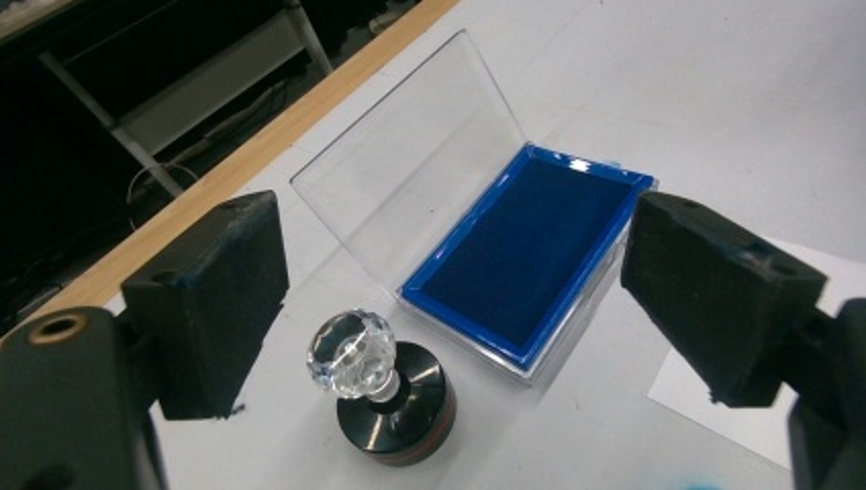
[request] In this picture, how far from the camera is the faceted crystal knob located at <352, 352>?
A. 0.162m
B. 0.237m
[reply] A
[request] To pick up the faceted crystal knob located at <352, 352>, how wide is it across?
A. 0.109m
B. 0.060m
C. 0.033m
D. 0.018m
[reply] C
